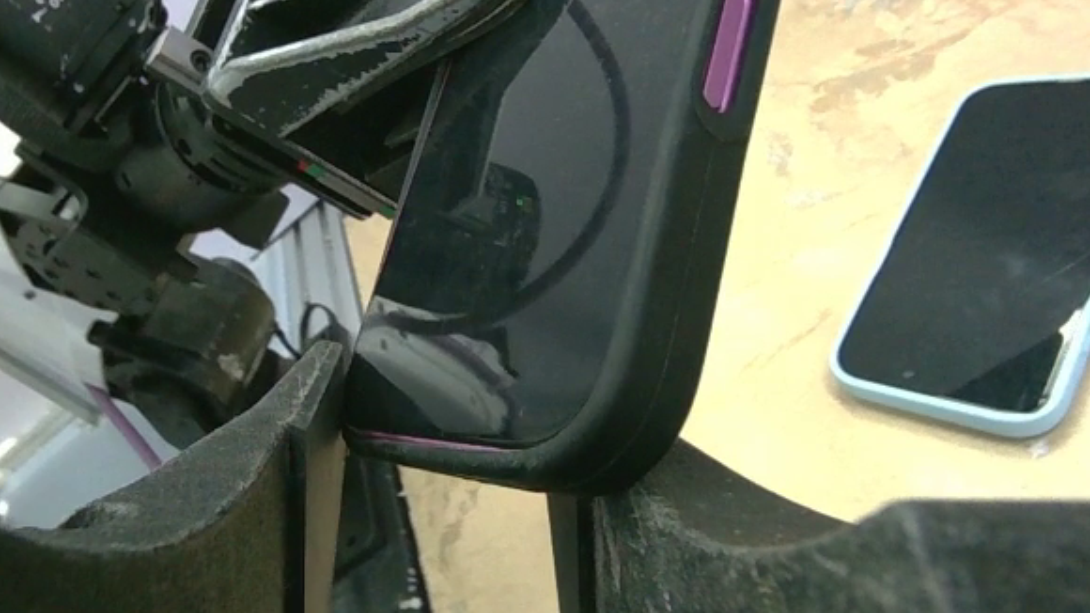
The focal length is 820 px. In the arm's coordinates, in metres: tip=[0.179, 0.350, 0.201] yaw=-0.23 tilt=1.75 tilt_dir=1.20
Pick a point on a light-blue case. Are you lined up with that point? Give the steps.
Light-blue case: pixel (1006, 254)
Where the gripper would land, going straight down: (446, 359)
Error right in the picture ~ 0.112 m
Error up in the picture ~ 0.121 m
Picture right, in the arm's axes = (cos(yaw), sin(yaw)) = (cos(-0.23), sin(-0.23)) = (0.974, -0.228)
Picture up, in the arm's axes = (-sin(yaw), cos(yaw)) = (0.228, 0.974)
Move = error right * picture right + error up * picture up = 0.112 * (0.974, -0.228) + 0.121 * (0.228, 0.974) = (0.137, 0.092) m
Target = tip + move = (0.179, 0.350) + (0.137, 0.092) = (0.316, 0.442) m
Distance to move = sqrt(0.137**2 + 0.092**2) = 0.165 m
Lined up (within 0.02 m)? 0.165 >= 0.02, so no
